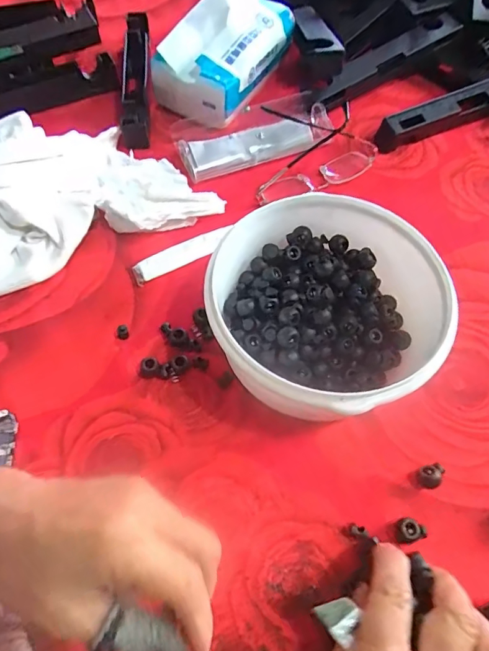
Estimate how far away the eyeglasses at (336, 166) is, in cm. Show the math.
Edges: (349, 102), (259, 205)
Actual size ≈ 13.3 cm
Size in pixels = √((349 − 259)² + (205 − 102)²) = 137 px
Focal length ≈ 460 px
Depth = focal length × actual size ÷ size in pixels = 460 × 13.3 ÷ 137 = 44.7 cm
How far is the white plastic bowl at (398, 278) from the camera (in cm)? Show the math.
Edges: (204, 309), (459, 309)
Actual size ≈ 18.6 cm
Size in pixels = 459 − 204 = 255 px
Depth = focal length × actual size ÷ size in pixels = 460 × 18.6 ÷ 255 = 33.6 cm
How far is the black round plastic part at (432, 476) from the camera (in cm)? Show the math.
Edges: (415, 474), (444, 474)
Actual size ≈ 2.0 cm
Size in pixels = 444 − 415 = 29 px
Depth = focal length × actual size ÷ size in pixels = 460 × 2.0 ÷ 29 = 31.7 cm
